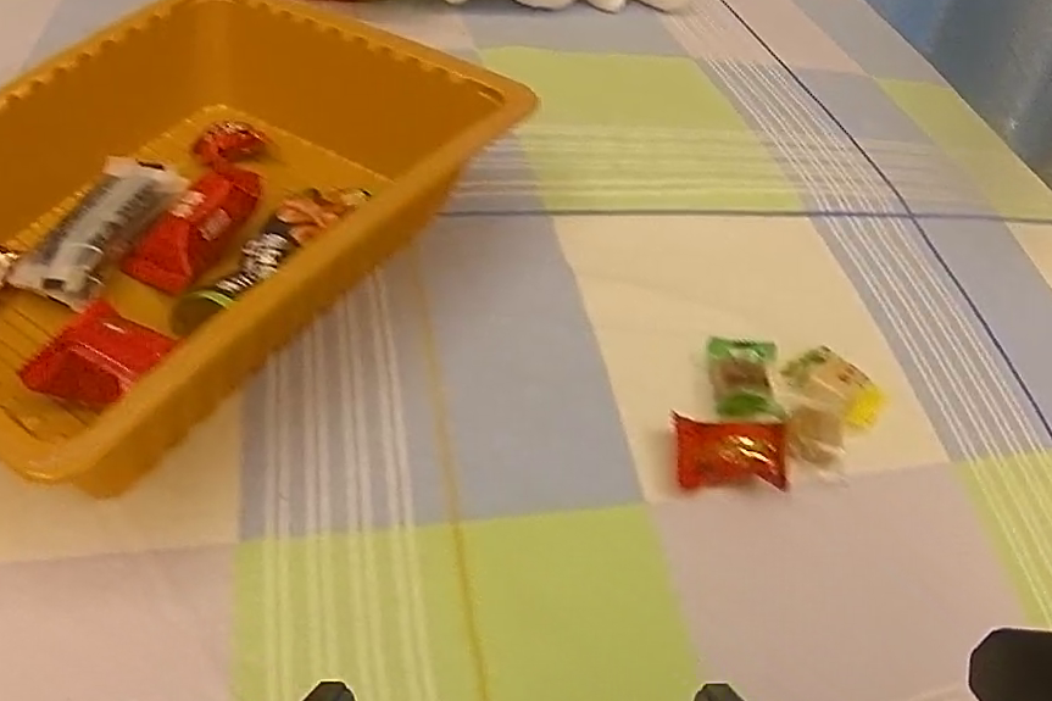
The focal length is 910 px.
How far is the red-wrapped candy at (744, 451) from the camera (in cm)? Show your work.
Physical size ≈ 4.3 cm
Edge pixels: (676, 452), (786, 451)
Size in the image = √((786 - 676)² + (452 - 451)²) = 110 px
Depth = focal length × physical size / size in the image = 910 × 4.3 / 110 = 35.6 cm
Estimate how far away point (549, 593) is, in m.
0.305
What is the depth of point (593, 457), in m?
0.343
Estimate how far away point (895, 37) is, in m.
0.657
